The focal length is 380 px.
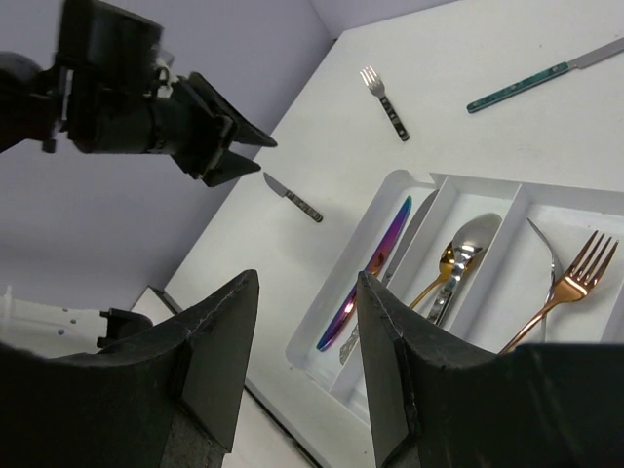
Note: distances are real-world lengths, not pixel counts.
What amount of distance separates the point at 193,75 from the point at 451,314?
36.7 centimetres

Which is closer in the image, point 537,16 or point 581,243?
point 581,243

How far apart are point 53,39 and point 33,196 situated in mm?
256

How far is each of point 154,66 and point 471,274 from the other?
0.344 m

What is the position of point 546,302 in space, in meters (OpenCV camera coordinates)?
(0.185, 0.058, 0.310)

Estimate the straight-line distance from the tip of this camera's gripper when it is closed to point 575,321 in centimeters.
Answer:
26.5

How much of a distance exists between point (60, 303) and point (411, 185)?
25.83 inches

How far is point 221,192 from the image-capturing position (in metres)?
0.845

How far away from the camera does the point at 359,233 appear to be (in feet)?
1.524

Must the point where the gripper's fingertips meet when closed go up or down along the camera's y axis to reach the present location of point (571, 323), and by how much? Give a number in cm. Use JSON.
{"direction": "down", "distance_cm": 5.4}

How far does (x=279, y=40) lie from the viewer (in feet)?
2.808

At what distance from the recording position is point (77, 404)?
0.046 m

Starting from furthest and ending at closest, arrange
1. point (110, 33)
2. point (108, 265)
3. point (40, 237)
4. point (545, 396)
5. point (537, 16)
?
point (108, 265) > point (40, 237) > point (537, 16) > point (110, 33) > point (545, 396)

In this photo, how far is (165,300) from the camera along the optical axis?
0.719 metres

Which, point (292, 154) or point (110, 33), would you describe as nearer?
point (110, 33)

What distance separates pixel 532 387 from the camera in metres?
0.032

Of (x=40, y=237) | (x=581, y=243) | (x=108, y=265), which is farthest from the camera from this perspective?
(x=108, y=265)

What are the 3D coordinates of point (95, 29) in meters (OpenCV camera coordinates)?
(-0.170, -0.152, 0.284)

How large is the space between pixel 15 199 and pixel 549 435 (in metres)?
0.786

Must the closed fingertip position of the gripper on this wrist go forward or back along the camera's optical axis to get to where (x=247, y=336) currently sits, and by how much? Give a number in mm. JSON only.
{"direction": "back", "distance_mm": 20}

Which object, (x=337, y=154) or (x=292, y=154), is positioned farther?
(x=292, y=154)

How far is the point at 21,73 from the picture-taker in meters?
0.280

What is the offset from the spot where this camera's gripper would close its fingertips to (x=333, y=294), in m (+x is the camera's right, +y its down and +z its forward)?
(0.022, 0.056, 0.305)

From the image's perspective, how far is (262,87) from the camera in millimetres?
854

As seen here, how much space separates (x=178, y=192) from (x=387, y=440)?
779mm

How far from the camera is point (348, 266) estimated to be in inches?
18.14

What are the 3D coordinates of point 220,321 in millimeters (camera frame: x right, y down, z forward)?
(-25, 23, 97)
